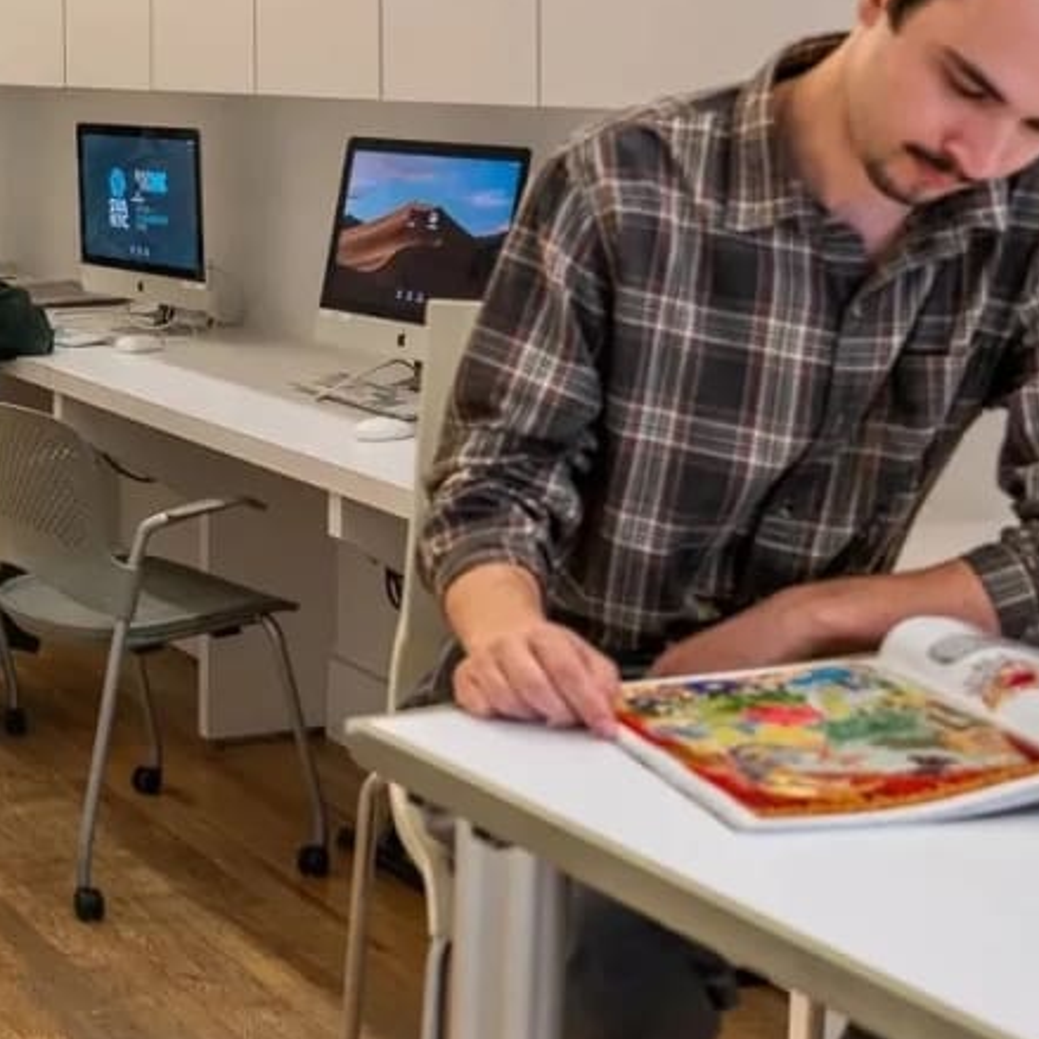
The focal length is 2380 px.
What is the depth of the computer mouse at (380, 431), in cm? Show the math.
Edge pixels: (354, 429), (414, 429)
Actual size: about 8.7 cm
Size in the image = 414 - 354 = 60 px
Distance from the camera = focal length * actual size / size in the image = 2380 * 8.7 / 60 = 345.1 cm
